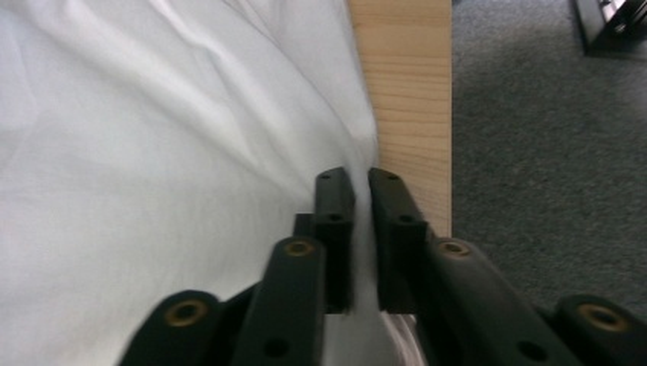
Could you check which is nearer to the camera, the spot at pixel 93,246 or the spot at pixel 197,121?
The spot at pixel 93,246.
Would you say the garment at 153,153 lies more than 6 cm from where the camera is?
Yes.
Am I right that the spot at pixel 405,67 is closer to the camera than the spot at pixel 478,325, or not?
No.
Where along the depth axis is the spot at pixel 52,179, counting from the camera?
Approx. 12.7 cm.
